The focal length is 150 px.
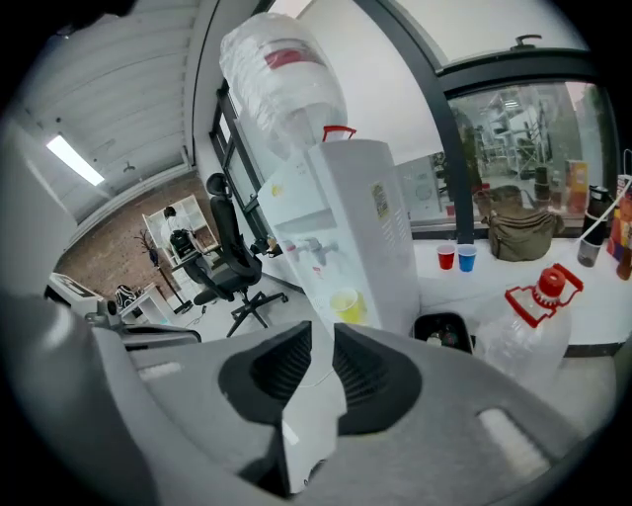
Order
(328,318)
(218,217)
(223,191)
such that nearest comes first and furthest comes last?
(328,318) < (218,217) < (223,191)

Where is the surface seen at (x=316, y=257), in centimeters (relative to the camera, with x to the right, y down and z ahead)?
(-0.6, 1.5, 31.0)

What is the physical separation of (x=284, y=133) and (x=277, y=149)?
7.2 centimetres

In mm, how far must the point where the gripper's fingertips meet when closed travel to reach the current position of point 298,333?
28

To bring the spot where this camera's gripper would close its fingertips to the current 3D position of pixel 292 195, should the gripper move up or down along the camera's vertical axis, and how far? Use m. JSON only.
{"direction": "up", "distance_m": 0.163}

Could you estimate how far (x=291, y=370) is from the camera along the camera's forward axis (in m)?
0.069

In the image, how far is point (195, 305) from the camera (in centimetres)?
227.2

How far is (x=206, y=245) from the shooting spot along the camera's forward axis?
2.637m

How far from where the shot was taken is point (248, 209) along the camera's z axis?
2.172 meters

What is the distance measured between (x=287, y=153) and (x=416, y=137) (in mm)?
574

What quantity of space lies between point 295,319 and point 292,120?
122.8 centimetres

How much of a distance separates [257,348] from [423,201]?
863 mm

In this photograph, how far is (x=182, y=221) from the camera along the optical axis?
89.79 inches

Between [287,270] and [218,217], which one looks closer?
[218,217]

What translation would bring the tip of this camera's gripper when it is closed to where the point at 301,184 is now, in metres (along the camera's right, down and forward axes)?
(-0.024, -0.170, 0.144)

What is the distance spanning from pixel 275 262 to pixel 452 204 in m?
1.551

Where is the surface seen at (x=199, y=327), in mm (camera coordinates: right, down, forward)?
(-1592, 1032, 1555)

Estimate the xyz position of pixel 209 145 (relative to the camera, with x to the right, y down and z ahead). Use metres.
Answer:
(-1.913, -1.833, 1.952)

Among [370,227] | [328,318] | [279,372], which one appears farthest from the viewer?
[328,318]

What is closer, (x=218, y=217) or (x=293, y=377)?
(x=293, y=377)

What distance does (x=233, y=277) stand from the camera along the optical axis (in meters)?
1.011

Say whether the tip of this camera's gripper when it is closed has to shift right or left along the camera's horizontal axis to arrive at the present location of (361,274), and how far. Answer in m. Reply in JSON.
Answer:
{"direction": "right", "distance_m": 0.086}

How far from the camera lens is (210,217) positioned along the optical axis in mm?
2716

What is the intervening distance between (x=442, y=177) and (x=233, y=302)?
2.426m

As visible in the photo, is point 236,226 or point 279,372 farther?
point 236,226

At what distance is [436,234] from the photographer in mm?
628

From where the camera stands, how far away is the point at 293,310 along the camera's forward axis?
1.257 meters
